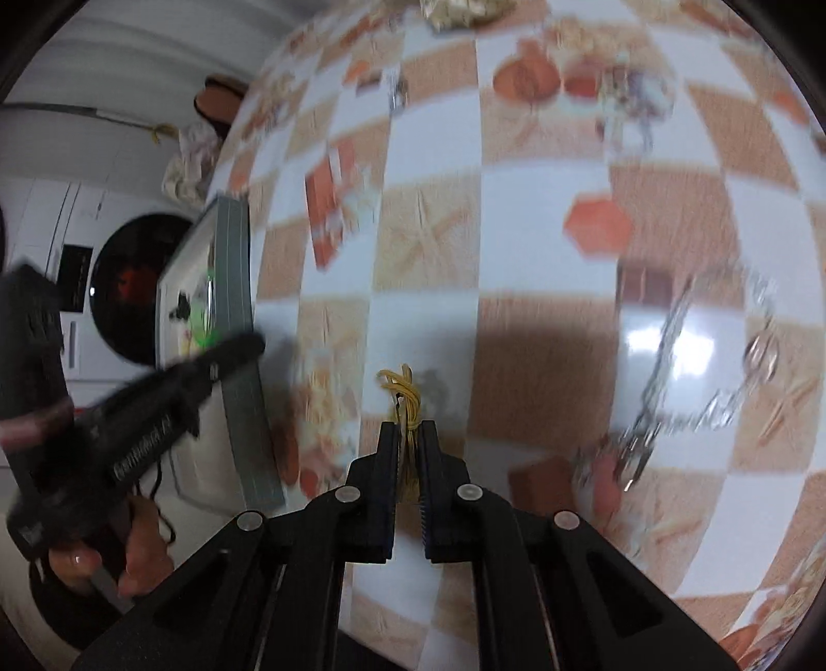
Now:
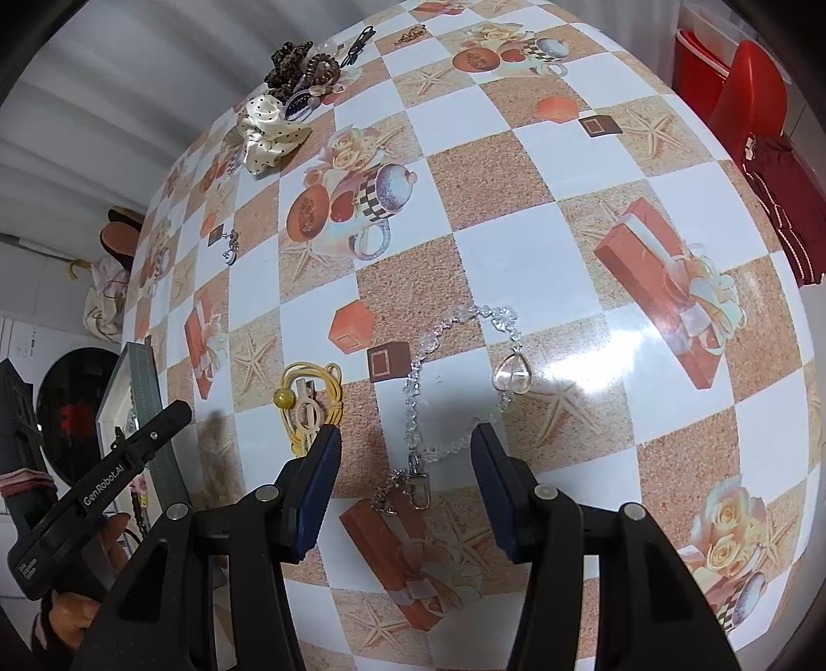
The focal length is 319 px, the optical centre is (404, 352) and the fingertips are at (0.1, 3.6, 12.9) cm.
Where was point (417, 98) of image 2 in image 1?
[653, 24]
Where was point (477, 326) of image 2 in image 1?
[740, 289]
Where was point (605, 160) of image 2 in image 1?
out of view
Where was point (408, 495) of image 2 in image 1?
[615, 464]
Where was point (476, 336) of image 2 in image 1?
[738, 300]
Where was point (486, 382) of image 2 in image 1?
[737, 355]
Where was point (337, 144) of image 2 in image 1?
[560, 27]
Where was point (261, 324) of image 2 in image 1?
[446, 188]
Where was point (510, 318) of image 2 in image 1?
[768, 294]
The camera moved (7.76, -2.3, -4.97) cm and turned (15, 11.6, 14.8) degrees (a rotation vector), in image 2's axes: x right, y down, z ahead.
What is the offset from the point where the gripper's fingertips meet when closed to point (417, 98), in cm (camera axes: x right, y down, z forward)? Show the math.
In image 1: (653, 24)
Lens distortion: too large to triangulate
Estimated depth ≈ 19.7 cm
Right of the camera ≈ 1.1 cm
Down from the camera ≈ -20.5 cm
Offset = (right, down, depth) − fingertips = (1.1, -20.5, 19.7) − (0.1, 3.6, 12.9) = (1.0, -24.1, 6.8) cm
Between the fingers? no
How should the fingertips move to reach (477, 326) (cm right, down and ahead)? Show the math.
In image 1: (740, 289)
Lens distortion: too large to triangulate
Estimated depth ≈ 15.7 cm
Right of the camera = (x − centre x) × depth / focal length = (477 − 404) × 15.7 / 319 = 3.6 cm
Down from the camera = (y − centre y) × depth / focal length = (326 − 352) × 15.7 / 319 = -1.3 cm
Offset = (right, down, depth) − fingertips = (3.6, -1.3, 15.7) − (0.1, 3.6, 12.9) = (3.5, -4.9, 2.8) cm
Between the fingers? no
